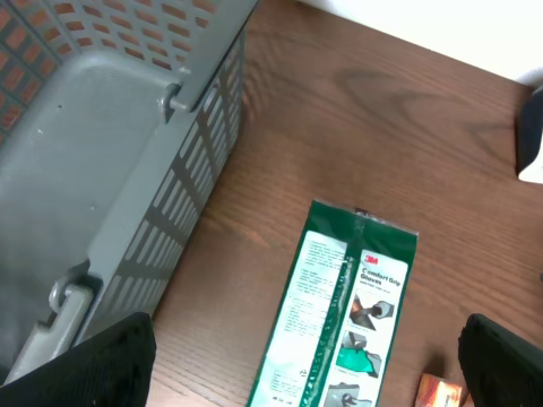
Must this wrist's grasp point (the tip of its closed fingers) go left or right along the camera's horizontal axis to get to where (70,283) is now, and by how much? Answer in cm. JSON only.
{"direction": "left", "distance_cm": 9.3}

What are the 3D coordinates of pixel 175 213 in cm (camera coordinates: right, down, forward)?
(-7.4, 0.8, 29.6)

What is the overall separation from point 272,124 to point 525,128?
0.340 m

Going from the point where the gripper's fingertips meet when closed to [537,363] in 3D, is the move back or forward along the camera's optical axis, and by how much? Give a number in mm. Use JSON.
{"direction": "back", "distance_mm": 32}

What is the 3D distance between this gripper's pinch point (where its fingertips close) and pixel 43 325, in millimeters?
120

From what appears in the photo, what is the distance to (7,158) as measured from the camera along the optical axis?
0.440 metres

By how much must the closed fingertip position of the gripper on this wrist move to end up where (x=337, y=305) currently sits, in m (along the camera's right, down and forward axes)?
(0.068, 0.083, 0.320)

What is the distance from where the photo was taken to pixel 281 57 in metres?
0.511

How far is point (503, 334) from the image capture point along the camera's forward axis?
75 mm

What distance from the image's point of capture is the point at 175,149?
0.194 meters

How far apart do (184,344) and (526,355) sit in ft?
1.308

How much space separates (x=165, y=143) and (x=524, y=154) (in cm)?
46.7

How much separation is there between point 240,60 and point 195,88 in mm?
125

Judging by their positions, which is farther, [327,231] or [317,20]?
[317,20]

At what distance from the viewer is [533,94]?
0.454 metres

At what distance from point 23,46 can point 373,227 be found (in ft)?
1.431

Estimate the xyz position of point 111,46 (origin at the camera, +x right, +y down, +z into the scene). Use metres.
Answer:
(-0.191, -0.188, 0.458)

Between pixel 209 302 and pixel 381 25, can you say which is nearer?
pixel 209 302

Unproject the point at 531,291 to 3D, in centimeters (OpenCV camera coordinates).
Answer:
(32.4, 11.0, 42.9)

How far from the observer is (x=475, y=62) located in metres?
0.504

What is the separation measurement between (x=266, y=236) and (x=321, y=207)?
7.7cm

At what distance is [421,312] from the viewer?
42.3 centimetres

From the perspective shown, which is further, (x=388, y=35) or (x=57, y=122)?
(x=388, y=35)

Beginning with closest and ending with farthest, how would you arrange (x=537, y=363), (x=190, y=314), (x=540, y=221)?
(x=537, y=363)
(x=190, y=314)
(x=540, y=221)

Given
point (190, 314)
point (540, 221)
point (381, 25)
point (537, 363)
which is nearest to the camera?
point (537, 363)

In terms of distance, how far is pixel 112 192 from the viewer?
1.436ft

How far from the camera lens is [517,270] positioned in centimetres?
43.5
